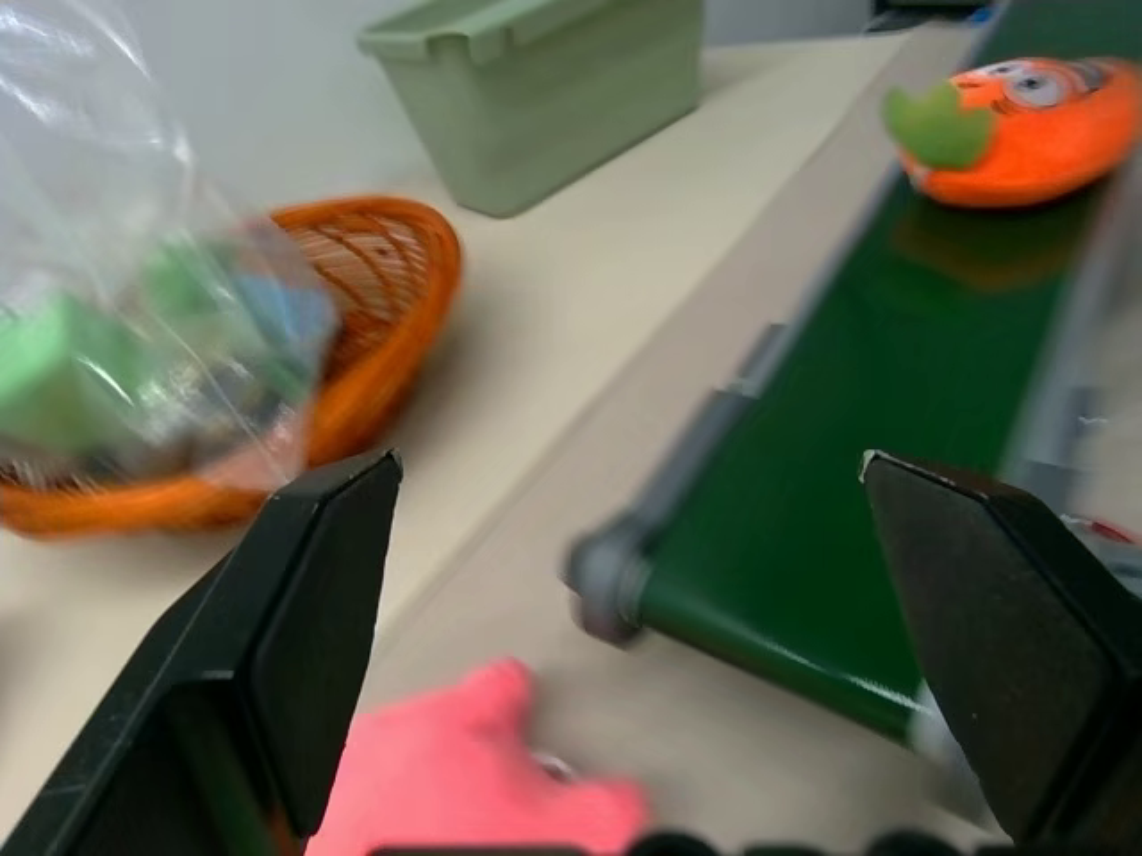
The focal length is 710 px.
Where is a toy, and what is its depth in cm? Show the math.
Position in the image: (1021, 132)
Edge pixels: (1012, 61), (1012, 205)
Apparent span = 205 - 61 = 144 px
True span ≈ 5.8 cm
Distance = focal length · true span / apparent span = 710 · 5.8 / 144 = 28.6 cm
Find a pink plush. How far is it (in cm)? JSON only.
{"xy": [438, 767], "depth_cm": 19.2}
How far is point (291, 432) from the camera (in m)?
0.291
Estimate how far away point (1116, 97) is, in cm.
25.7
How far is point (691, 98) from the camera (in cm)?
61.1
